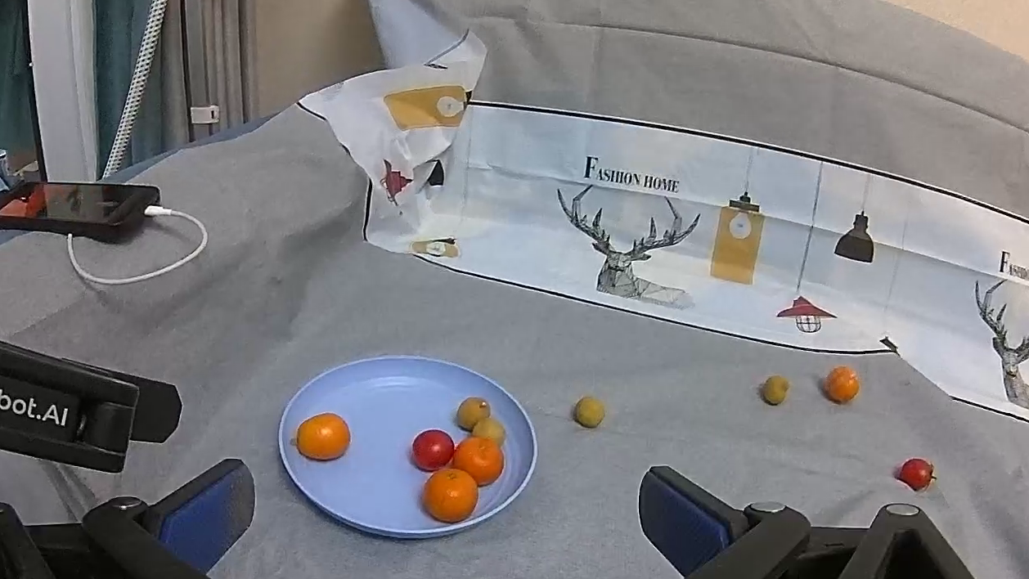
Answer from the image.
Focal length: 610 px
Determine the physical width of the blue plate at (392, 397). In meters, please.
about 0.193 meters
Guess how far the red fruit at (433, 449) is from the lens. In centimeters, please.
about 44.3 centimeters
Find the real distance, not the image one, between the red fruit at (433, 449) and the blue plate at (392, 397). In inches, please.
about 3.3 inches
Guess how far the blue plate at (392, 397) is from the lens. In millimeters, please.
about 511 millimeters
